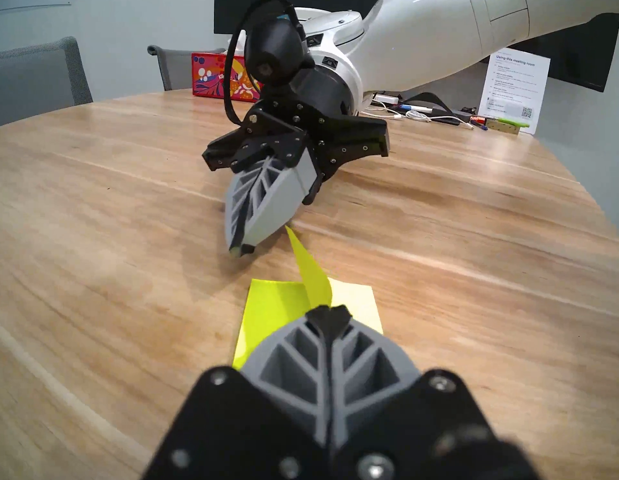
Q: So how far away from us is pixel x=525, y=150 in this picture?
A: 0.698 meters.
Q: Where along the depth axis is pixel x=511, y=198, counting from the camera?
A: 0.384 meters.
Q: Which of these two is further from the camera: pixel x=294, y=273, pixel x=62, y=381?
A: Pixel x=294, y=273.
